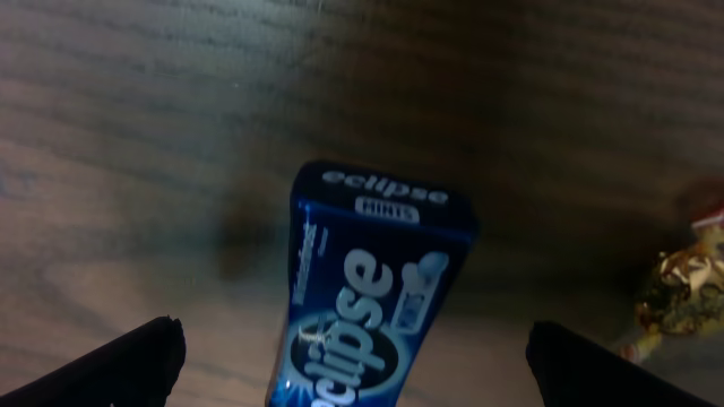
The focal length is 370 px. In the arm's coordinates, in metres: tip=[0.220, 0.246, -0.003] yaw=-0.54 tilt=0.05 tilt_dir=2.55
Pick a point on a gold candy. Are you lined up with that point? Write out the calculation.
Gold candy: at (679, 287)
Where the gripper would land: (361, 320)
Gap right in the image: about 0.074 m
Gap up in the image: about 0.018 m
Image right, in the arm's axes = (cos(yaw), sin(yaw)) = (cos(-0.54), sin(-0.54)) = (0.858, -0.514)
Image up, in the arm's axes = (-sin(yaw), cos(yaw)) = (0.514, 0.858)
Move = gap right * image right + gap up * image up = 0.074 * (0.858, -0.514) + 0.018 * (0.514, 0.858) = (0.073, -0.023) m
Target = tip + move = (0.220, 0.246) + (0.073, -0.023) = (0.293, 0.223) m
Length of the move = sqrt(0.073^2 + (-0.023)^2) = 0.077 m
Lined up (within 0.02 m)? 0.077 >= 0.02, so no
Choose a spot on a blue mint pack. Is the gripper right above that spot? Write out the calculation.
Blue mint pack: at (373, 305)
Where the gripper would land: (361, 320)
Gap right in the image: about 0.003 m
Gap up in the image: about 0.018 m
Image right, in the arm's axes = (cos(yaw), sin(yaw)) = (cos(-0.54), sin(-0.54)) = (0.858, -0.514)
Image up, in the arm's axes = (-sin(yaw), cos(yaw)) = (0.514, 0.858)
Move = gap right * image right + gap up * image up = 0.003 * (0.858, -0.514) + 0.018 * (0.514, 0.858) = (0.012, 0.014) m
Target = tip + move = (0.220, 0.246) + (0.012, 0.014) = (0.232, 0.260) m
Length of the move = sqrt(0.012^2 + 0.014^2) = 0.018 m
Lined up (within 0.02 m)? 0.018 < 0.02, so yes
